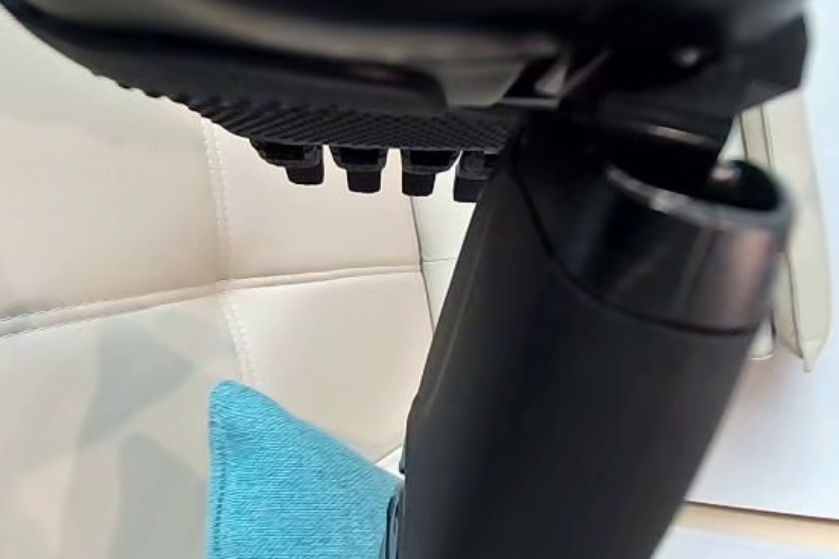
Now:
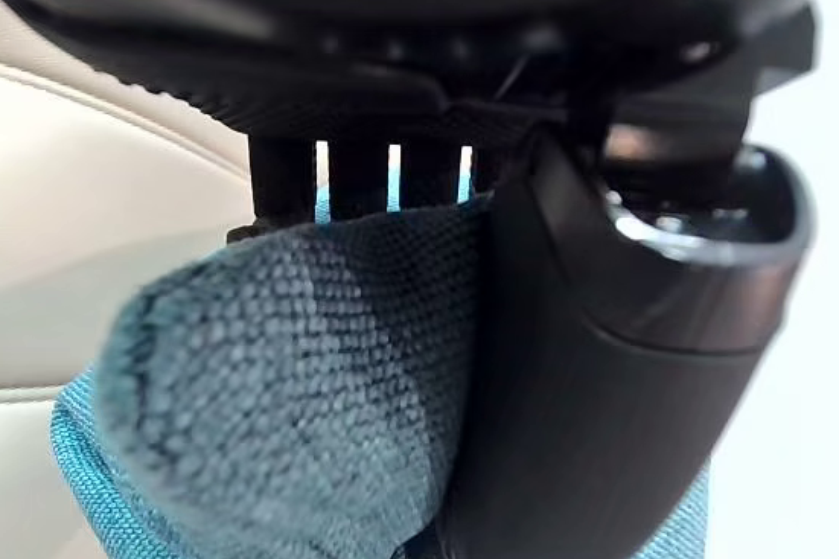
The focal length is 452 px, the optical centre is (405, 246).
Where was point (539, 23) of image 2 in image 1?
on the gripper
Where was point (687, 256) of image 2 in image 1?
moved
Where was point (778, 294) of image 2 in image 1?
on the gripper
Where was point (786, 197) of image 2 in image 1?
on the gripper
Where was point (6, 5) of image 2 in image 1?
on the gripper
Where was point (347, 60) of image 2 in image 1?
on the gripper
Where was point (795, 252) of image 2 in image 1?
on the gripper
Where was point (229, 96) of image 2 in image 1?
on the gripper
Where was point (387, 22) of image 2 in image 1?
on the gripper
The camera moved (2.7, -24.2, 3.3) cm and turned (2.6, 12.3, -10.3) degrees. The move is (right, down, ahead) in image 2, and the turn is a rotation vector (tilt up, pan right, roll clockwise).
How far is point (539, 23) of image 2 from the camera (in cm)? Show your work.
Match in image 1: it moves with the camera, so can't triangulate
Depth ≈ 4.8 cm
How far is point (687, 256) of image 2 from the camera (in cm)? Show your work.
Match in image 1: it moved, so can't triangulate
Depth ≈ 4.3 cm
